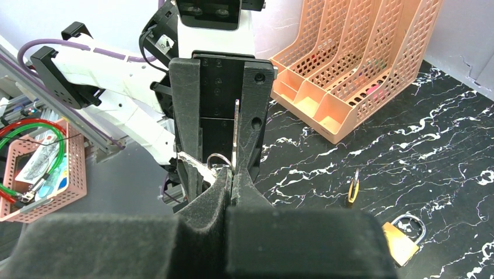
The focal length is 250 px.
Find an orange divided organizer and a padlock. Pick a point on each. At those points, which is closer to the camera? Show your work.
Orange divided organizer: at (349, 64), depth ~ 78.0 cm
Padlock: at (403, 247), depth ~ 46.6 cm
Comparison: 46.6 < 78.0
Closer to the camera: padlock
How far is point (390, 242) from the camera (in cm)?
47.7
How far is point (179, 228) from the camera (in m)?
0.038
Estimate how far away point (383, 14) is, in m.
0.583
